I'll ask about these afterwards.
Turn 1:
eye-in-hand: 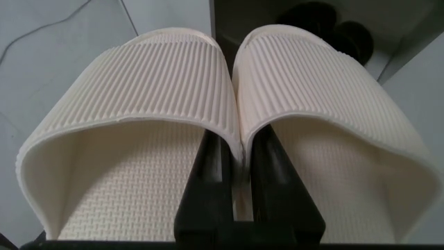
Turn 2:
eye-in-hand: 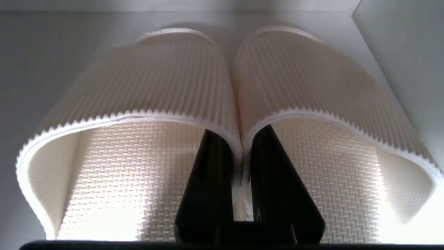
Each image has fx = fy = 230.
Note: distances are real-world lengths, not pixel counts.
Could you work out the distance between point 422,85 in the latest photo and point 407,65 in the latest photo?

2 cm

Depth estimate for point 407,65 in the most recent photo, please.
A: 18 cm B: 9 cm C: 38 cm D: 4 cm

A

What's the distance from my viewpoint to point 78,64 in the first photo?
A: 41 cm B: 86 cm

B

